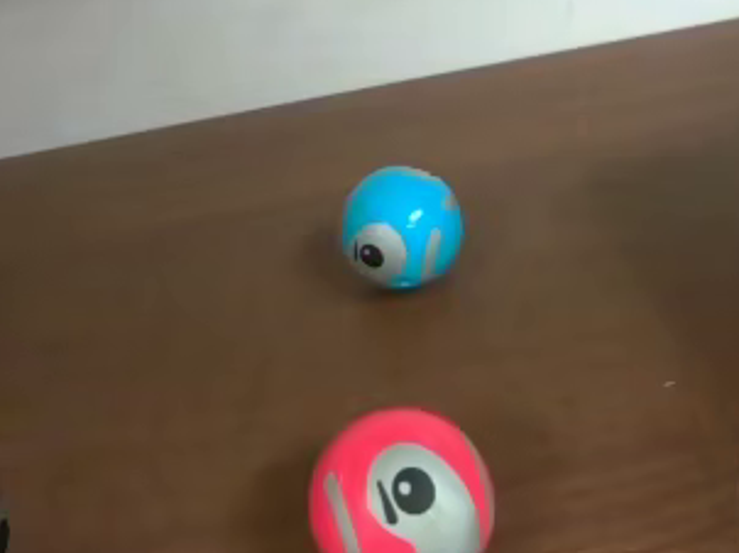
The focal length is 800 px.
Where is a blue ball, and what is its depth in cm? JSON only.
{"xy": [400, 209], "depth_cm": 37.0}
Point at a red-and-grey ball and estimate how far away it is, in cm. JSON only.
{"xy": [400, 500], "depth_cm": 22.7}
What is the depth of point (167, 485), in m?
0.319
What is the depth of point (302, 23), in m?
0.599
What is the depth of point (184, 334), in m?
0.401
